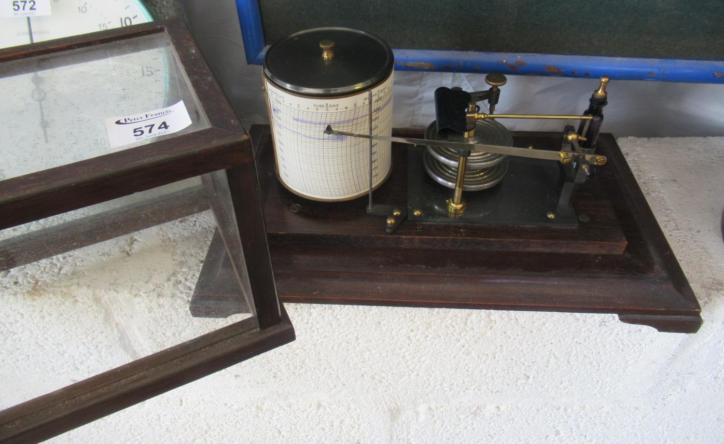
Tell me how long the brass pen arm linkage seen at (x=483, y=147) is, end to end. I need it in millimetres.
I'd put the brass pen arm linkage seen at (x=483, y=147) at 192 mm.
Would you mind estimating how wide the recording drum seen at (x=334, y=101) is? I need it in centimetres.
I'd say 8.5 cm.
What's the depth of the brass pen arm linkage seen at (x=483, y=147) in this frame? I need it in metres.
I'd say 0.560 m.
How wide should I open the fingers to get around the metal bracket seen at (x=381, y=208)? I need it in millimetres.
Maybe 29 mm.
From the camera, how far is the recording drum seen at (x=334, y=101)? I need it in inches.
I'd say 21.8 in.
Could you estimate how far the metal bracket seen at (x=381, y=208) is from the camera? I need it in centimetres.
I'd say 61.7 cm.
